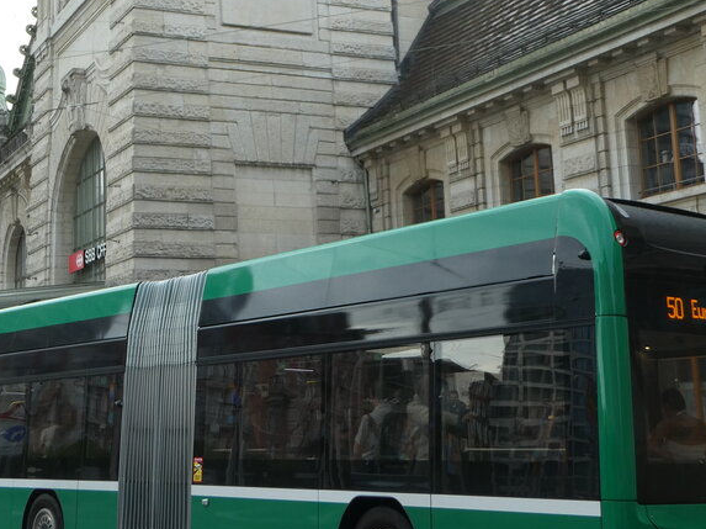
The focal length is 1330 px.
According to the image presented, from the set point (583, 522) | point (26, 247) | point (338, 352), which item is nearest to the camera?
point (583, 522)

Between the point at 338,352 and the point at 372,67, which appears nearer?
the point at 338,352

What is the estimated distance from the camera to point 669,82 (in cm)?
1987

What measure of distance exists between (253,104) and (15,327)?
13.5 metres

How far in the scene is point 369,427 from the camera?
1059cm

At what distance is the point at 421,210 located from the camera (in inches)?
1058

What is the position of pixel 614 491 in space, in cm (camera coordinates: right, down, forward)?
(163, 142, 856)

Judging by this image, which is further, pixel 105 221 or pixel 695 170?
pixel 105 221

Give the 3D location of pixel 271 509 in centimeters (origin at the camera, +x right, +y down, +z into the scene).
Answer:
(-70, 209, 1147)

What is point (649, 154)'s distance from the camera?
68.2ft

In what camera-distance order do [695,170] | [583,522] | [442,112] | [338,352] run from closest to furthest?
[583,522] → [338,352] → [695,170] → [442,112]

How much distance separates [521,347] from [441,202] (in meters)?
16.9

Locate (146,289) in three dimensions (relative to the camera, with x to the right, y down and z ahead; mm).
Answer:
(-2168, 258, 13891)

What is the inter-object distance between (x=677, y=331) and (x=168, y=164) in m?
19.3

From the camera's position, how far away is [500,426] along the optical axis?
9.42 m

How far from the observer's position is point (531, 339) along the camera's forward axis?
9.26m

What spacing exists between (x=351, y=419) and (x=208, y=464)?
2096 millimetres

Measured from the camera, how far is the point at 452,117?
80.9 ft

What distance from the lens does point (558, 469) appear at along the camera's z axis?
8.91 metres

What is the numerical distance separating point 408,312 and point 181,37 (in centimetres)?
1858

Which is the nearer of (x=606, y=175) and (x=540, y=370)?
(x=540, y=370)

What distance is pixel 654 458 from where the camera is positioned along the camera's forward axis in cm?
876

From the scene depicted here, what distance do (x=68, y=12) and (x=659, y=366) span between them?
2548 cm
